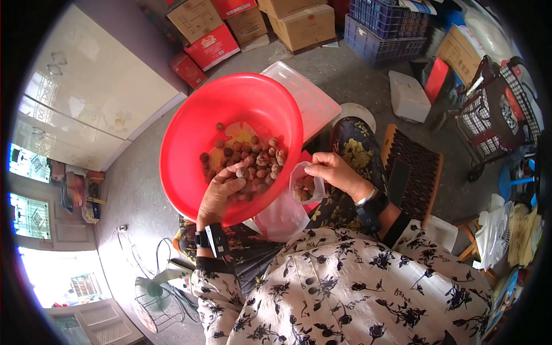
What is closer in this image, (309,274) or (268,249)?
(309,274)

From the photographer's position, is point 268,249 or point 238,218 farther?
point 268,249

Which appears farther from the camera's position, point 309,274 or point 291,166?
point 291,166

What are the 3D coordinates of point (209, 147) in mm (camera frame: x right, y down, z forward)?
(-281, -110, 656)

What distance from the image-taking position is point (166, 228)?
1.052m

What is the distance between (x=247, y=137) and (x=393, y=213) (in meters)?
0.532

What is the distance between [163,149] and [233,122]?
290mm

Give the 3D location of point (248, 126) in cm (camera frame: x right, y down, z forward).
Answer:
(-12.1, -18.6, 64.2)

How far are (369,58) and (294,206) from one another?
3.495ft

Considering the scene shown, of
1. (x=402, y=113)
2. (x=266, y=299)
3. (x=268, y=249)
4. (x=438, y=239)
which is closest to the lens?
(x=266, y=299)

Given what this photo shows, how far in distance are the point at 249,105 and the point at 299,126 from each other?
27.4 centimetres

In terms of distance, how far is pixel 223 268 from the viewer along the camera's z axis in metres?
0.328

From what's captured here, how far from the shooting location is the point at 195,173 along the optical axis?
596 millimetres

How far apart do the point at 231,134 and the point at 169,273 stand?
1008 millimetres

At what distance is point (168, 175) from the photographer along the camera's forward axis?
1.686 ft

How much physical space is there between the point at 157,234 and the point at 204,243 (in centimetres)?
111.9

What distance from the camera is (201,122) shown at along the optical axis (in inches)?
24.09

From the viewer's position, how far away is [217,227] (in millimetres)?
323

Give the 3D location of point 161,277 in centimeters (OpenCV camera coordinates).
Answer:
(-74.5, 64.0, 78.6)

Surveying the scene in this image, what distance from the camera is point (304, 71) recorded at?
1026 millimetres

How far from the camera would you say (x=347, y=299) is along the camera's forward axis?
18.7 centimetres

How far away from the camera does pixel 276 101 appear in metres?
0.524

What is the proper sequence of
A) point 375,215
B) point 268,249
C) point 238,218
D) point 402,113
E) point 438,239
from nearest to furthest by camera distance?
point 375,215
point 238,218
point 268,249
point 438,239
point 402,113
